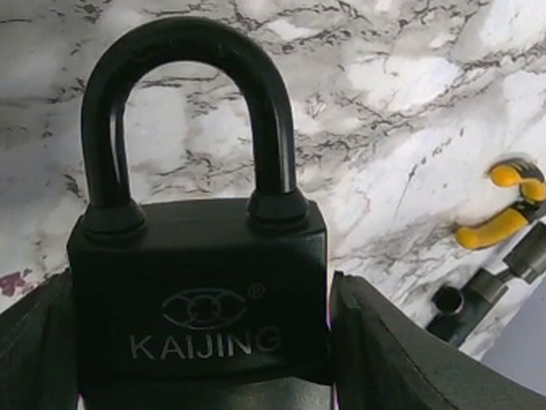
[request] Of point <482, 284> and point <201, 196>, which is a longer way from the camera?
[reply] Point <482, 284>
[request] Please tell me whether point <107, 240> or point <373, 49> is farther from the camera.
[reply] Point <373, 49>
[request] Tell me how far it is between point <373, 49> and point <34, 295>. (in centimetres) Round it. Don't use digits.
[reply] Fifteen centimetres
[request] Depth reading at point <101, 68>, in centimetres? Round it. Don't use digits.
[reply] Eleven centimetres
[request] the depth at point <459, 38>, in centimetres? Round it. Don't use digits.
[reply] Twenty-six centimetres
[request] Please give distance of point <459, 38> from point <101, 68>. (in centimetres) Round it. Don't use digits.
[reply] Eighteen centimetres
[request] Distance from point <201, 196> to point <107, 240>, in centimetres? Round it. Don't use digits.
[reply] Nine centimetres
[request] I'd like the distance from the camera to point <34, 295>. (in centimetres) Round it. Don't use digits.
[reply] Twelve centimetres
